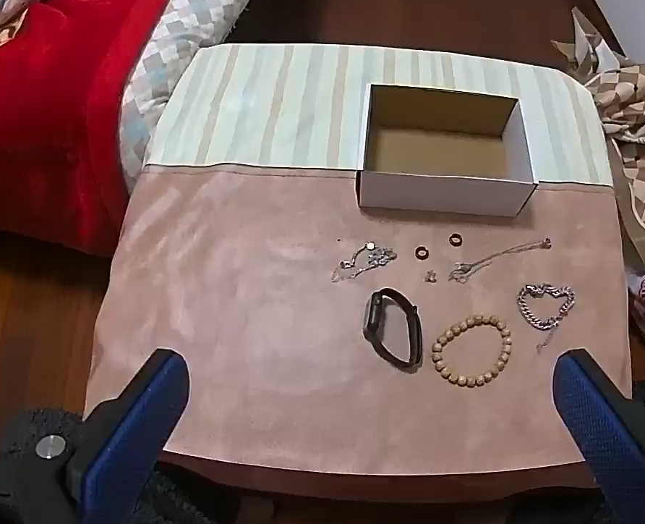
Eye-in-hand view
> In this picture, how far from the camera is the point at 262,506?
74.3 cm
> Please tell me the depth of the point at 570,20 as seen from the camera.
124.4 cm
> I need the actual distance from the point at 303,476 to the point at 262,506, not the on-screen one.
46.2 cm
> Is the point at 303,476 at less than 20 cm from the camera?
no
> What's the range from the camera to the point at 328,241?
46.6 cm
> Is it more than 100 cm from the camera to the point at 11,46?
no
